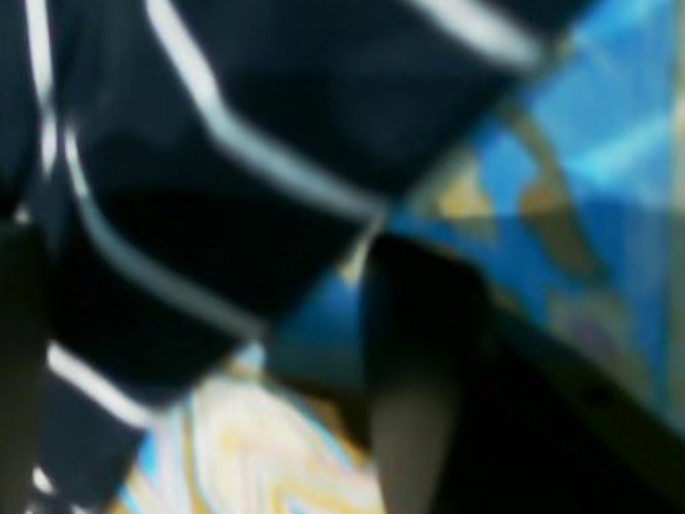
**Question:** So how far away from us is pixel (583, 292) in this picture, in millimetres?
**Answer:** Pixel (583, 292) sits about 107 mm away.

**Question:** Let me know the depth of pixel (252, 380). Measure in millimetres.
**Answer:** It's roughly 137 mm from the lens.

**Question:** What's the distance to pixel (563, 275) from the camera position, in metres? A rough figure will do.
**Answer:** Pixel (563, 275) sits about 0.11 m away.

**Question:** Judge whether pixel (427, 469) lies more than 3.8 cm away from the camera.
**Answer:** yep

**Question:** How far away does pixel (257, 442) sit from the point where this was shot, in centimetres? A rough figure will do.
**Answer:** 14 cm.

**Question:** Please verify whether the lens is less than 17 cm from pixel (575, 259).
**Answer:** yep

